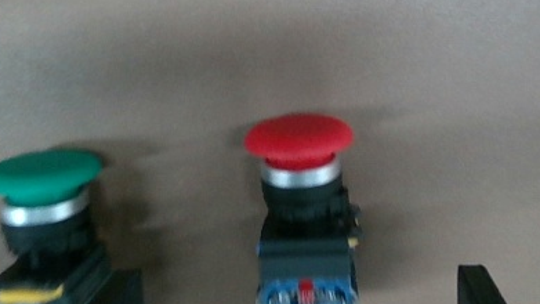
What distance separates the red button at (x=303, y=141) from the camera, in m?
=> around 0.188 metres
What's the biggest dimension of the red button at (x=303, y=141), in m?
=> around 0.038 metres
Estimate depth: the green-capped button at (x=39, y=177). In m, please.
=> around 0.187 metres
